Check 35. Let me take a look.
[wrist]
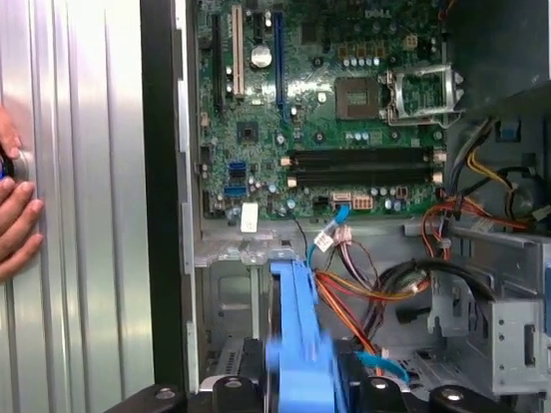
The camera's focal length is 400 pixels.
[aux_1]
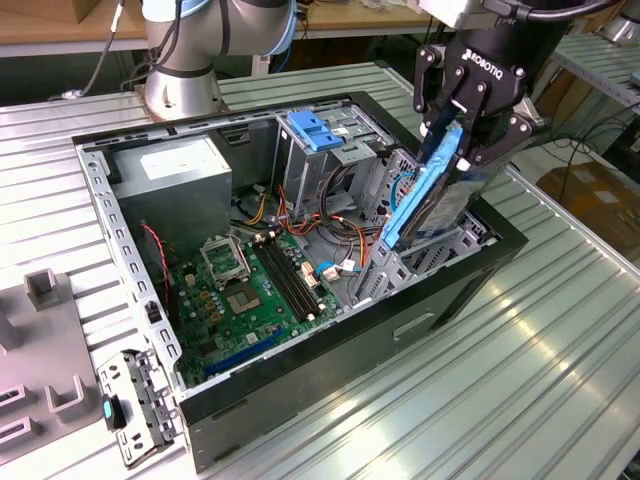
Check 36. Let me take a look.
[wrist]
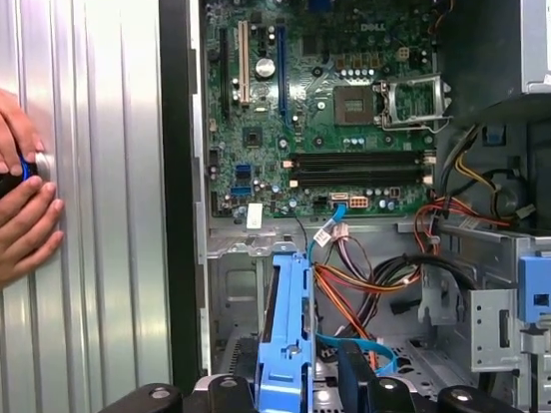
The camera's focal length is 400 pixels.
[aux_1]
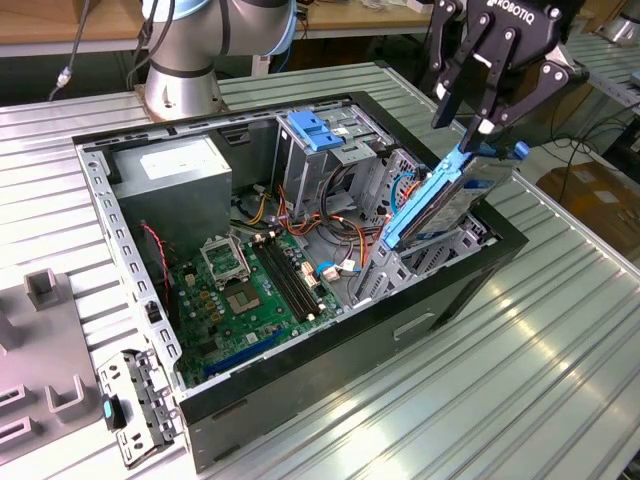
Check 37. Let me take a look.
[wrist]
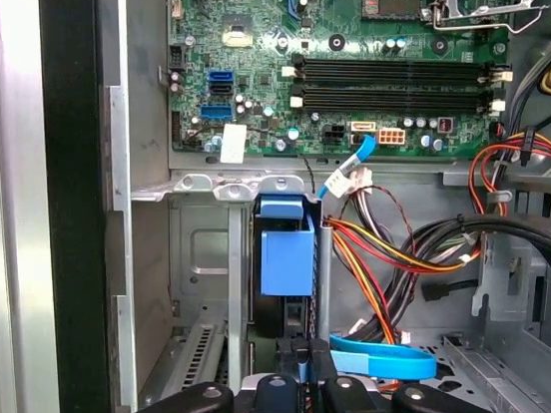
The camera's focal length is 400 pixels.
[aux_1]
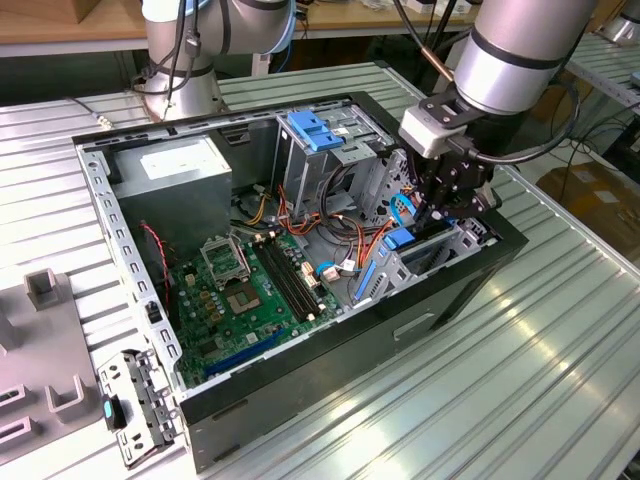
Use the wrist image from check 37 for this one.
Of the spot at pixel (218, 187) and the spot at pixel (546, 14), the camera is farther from the spot at pixel (546, 14).
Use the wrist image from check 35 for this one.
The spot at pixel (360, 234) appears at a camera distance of 16 inches.
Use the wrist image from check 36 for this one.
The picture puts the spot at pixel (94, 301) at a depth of 18 inches.
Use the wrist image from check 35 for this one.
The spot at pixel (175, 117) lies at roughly 10 inches from the camera.
